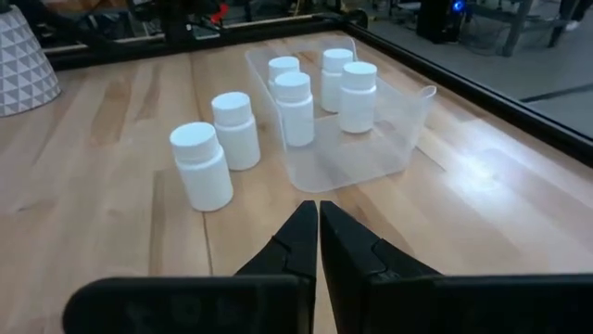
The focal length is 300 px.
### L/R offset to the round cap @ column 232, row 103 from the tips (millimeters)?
left by 69 millimeters

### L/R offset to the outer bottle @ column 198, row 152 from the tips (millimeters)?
left by 85 millimeters

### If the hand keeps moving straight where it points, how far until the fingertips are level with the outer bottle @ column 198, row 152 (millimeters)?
127 millimeters

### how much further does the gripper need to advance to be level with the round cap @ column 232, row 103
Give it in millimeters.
185 millimeters

